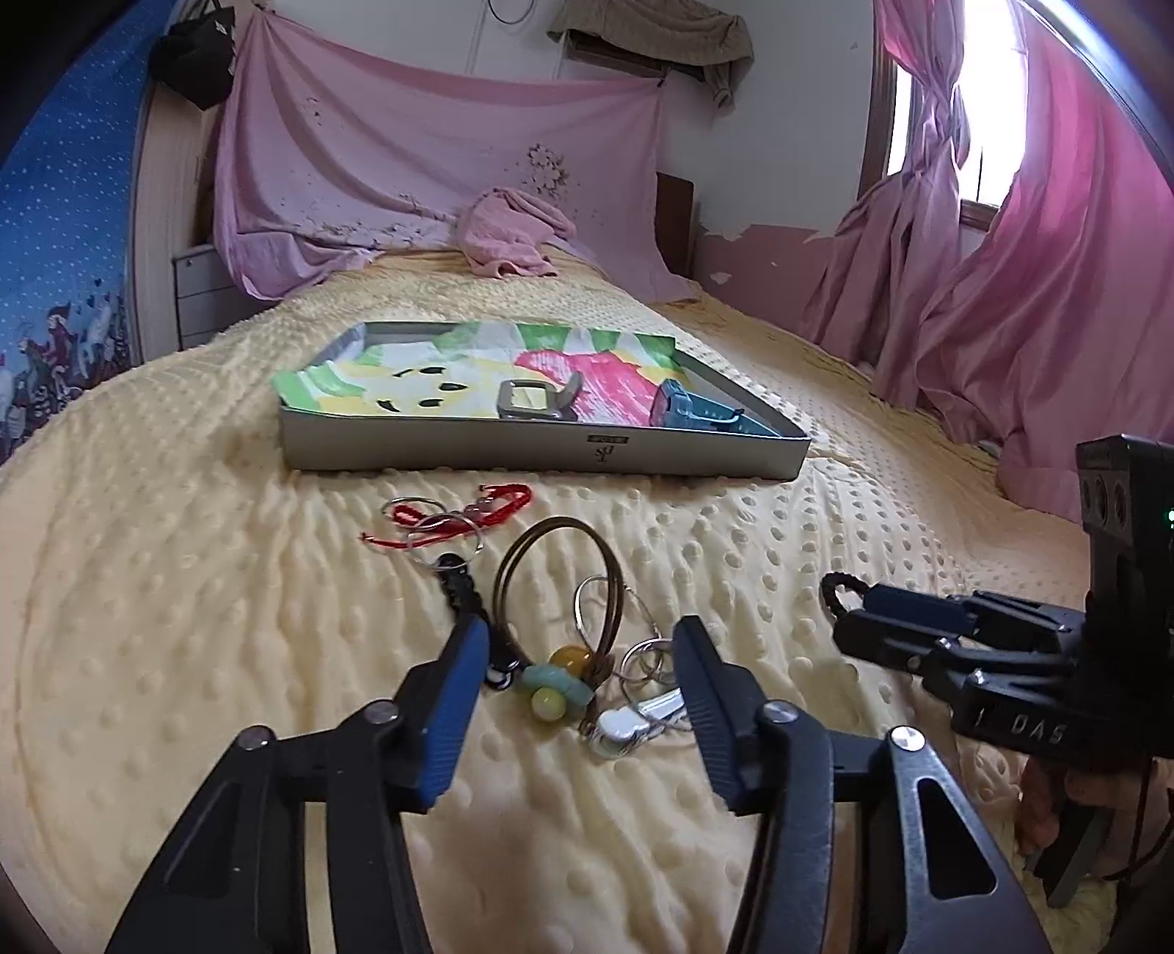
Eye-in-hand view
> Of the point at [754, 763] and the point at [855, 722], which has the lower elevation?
The point at [855, 722]
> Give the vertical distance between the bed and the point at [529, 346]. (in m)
0.016 m
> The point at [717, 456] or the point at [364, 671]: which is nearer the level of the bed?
The point at [364, 671]
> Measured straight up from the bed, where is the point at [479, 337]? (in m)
0.018 m
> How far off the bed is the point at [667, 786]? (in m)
0.000 m
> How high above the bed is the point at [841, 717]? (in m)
0.015 m
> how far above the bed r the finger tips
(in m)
0.030 m
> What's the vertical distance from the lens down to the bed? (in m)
0.128 m
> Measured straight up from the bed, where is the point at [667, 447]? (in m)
0.031 m
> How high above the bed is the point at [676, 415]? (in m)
0.042 m
